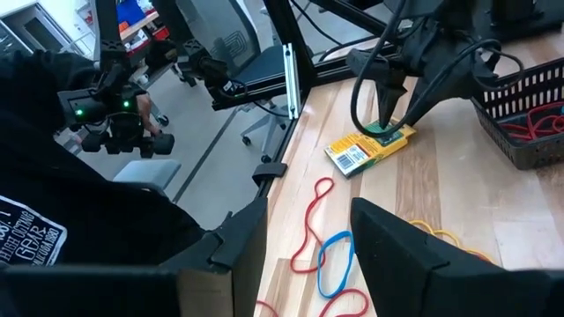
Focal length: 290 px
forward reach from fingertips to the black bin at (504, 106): 24.5 cm
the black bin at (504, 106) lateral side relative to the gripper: Right
